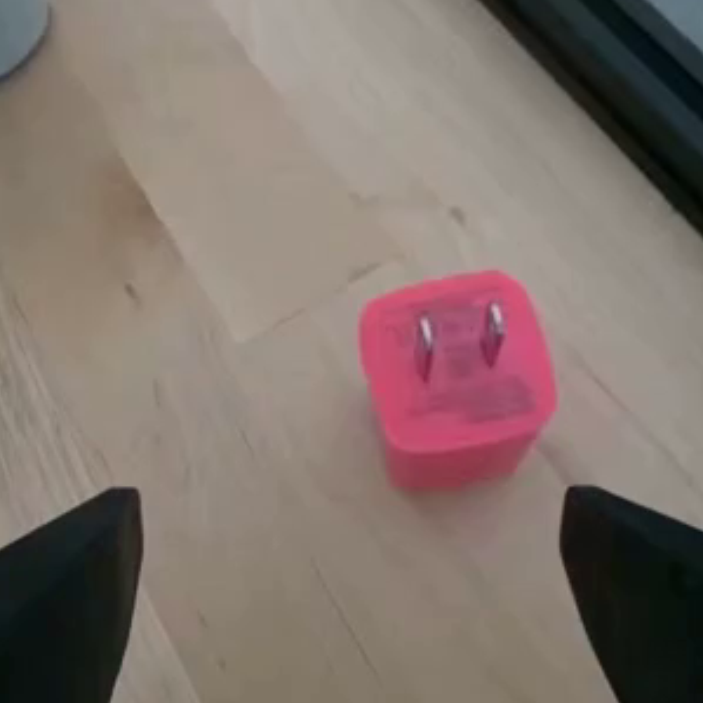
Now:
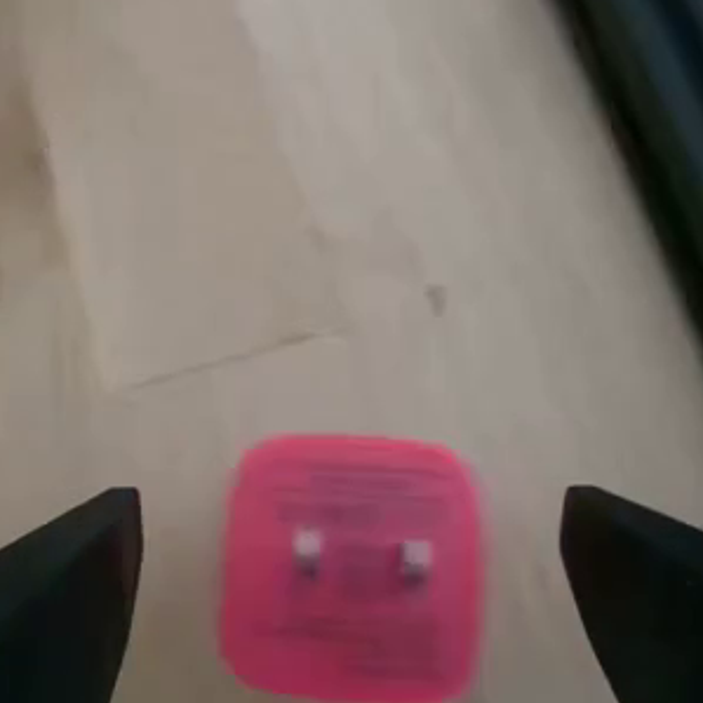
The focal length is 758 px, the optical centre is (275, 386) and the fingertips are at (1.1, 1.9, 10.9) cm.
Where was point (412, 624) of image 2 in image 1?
[502, 379]
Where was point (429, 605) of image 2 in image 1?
[511, 361]
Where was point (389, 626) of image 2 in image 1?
[487, 386]
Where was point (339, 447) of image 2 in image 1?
[423, 292]
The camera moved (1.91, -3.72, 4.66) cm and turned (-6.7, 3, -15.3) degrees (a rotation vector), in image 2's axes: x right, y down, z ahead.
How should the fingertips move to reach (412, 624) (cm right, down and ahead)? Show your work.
Match in image 1: (502, 379)
Lens distortion: small
With the camera's turn undone = (502, 379) rotated by (6.7, -3, 15.3) degrees = (466, 346)
Disparity in y = 346 - 624 = -278 px
Pixels from centre = 346 - 386 = -40 px
Depth = (focal length * move down - pixels from centre * move ahead) / disparity = (758 * (-3.72) - (-40) * 4.66) / (-278) = (-2819.76 - (-186.4)) / (-278) = -2633.36 / (-278) = 9.5 cm
Right of the camera = (x - centre x) * depth / focal length = (412 - 275) * 9.5 / 758 = 1.7 cm
Down from the camera = (y - centre y) * depth / focal length = (624 - 386) * 9.5 / 758 = 3.0 cm
Offset = (right, down, depth) - fingertips = (1.7, 3.0, 9.5) - (1.1, 1.9, 10.9) = (0.6, 1.1, -1.4) cm
Would closing now pinch that exact spot? yes
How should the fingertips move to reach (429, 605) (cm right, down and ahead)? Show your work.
Match in image 1: (511, 361)
Lens distortion: small
With the camera's turn undone = (511, 361) rotated by (6.7, -3, 15.3) degrees = (480, 331)
Disparity in y = 331 - 605 = -274 px
Pixels from centre = 331 - 386 = -55 px
Depth = (focal length * move down - pixels from centre * move ahead) / disparity = (758 * (-3.72) - (-55) * 4.66) / (-274) = (-2819.76 - (-256.3)) / (-274) = -2563.46 / (-274) = 9.4 cm
Right of the camera = (x - centre x) * depth / focal length = (429 - 275) * 9.4 / 758 = 1.9 cm
Down from the camera = (y - centre y) * depth / focal length = (605 - 386) * 9.4 / 758 = 2.7 cm
Offset = (right, down, depth) - fingertips = (1.9, 2.7, 9.4) - (1.1, 1.9, 10.9) = (0.8, 0.8, -1.5) cm
Would closing now pinch that exact spot? yes
